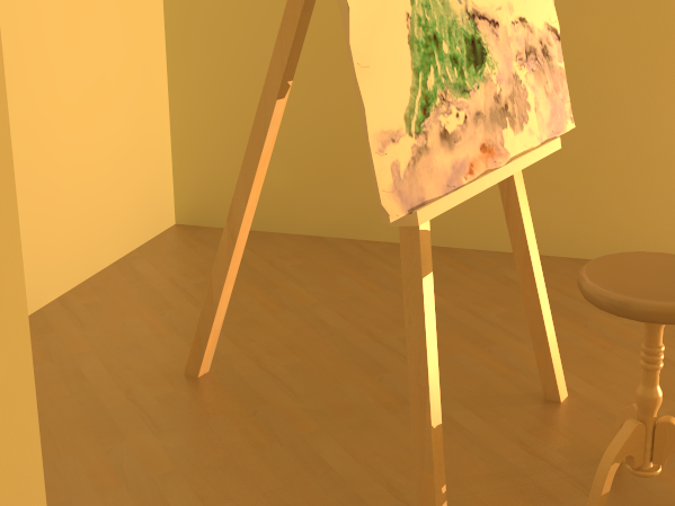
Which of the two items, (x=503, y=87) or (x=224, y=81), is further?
(x=224, y=81)

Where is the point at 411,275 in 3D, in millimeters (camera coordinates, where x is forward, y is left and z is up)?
(2142, -160, -48)

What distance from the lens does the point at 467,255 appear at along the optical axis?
396cm

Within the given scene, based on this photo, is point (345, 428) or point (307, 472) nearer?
point (307, 472)

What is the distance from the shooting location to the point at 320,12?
391cm

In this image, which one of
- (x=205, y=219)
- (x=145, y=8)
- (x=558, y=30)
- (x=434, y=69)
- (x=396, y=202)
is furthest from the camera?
(x=205, y=219)

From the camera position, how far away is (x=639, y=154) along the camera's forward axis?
146 inches

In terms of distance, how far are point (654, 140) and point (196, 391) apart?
1939 mm

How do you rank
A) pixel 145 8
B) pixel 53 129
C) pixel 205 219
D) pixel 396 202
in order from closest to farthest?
pixel 396 202 → pixel 53 129 → pixel 145 8 → pixel 205 219

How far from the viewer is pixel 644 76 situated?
3604 millimetres

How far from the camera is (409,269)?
214cm

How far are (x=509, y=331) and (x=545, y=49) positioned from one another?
103 cm

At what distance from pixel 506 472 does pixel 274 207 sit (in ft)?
6.74

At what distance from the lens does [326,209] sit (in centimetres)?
417

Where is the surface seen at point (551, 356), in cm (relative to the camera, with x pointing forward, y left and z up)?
(272, -59, -28)

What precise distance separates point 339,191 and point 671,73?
1402 mm

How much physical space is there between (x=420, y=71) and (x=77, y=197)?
6.44 ft

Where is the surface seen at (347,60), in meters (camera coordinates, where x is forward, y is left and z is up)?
(3.94, -0.04, 0.76)

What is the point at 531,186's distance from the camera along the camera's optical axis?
3871 millimetres

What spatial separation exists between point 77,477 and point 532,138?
138 centimetres

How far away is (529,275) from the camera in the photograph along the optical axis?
8.66ft

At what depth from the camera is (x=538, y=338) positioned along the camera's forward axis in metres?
2.72
